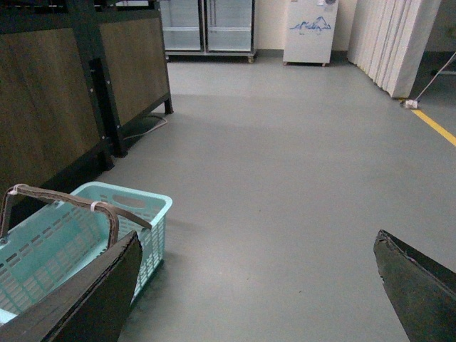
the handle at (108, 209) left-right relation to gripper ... left
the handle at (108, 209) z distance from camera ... 0.471 meters
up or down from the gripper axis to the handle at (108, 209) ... down
